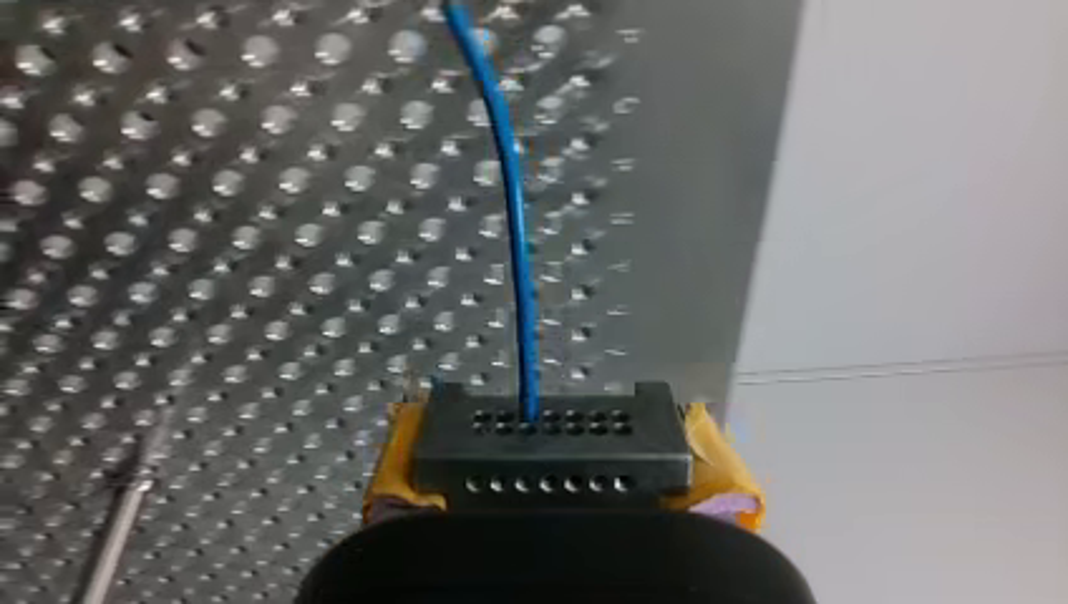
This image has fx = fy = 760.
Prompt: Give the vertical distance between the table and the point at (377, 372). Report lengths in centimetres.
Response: 0.0cm

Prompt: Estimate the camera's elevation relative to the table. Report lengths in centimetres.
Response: 21.4cm

